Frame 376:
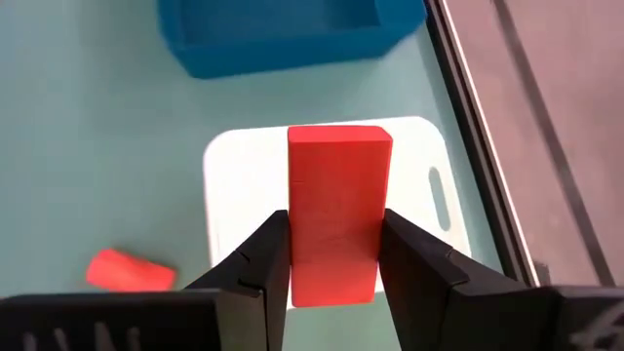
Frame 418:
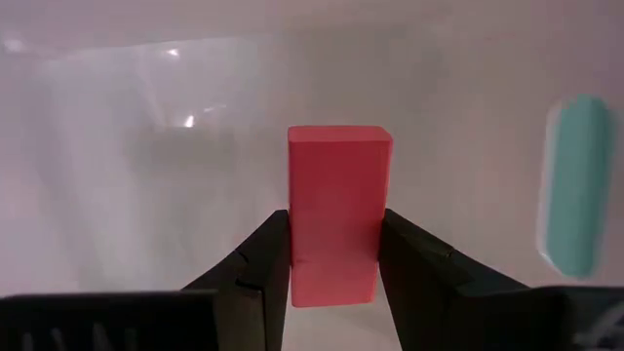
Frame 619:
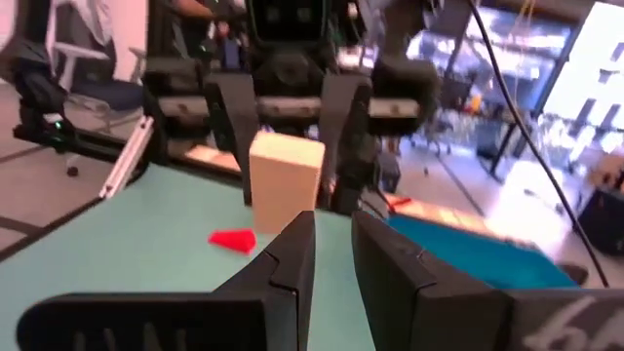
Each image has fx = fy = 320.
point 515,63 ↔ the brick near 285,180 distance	171.9 inches.
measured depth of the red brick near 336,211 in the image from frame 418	3.6 inches.
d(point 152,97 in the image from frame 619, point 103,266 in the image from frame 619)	10.1 inches.
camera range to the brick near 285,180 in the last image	5.4 inches.
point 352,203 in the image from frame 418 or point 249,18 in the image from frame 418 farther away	Point 249,18 in the image from frame 418.
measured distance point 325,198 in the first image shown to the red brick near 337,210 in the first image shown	0.2 inches.
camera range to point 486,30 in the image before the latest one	5.5 inches.
